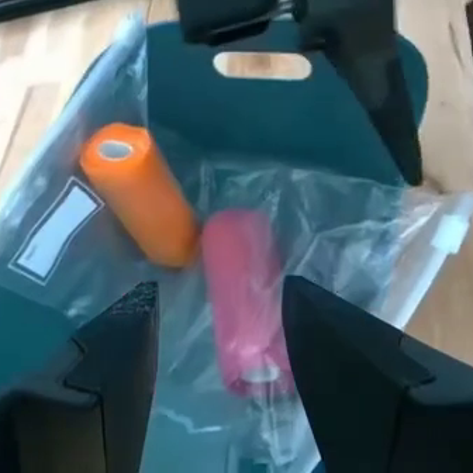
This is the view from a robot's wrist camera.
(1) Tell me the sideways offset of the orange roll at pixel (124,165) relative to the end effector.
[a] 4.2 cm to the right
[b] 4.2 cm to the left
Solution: [b] 4.2 cm to the left
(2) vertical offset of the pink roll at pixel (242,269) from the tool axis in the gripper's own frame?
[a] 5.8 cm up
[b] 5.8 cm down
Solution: [b] 5.8 cm down
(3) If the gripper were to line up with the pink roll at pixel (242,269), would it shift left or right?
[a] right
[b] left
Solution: [a] right
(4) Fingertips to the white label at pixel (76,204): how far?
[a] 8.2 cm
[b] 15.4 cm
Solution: [b] 15.4 cm
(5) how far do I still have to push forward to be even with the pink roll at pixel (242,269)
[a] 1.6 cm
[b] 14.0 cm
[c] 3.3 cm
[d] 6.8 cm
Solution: [b] 14.0 cm
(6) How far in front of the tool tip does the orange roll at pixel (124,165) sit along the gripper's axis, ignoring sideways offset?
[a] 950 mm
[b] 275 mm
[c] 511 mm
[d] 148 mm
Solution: [d] 148 mm
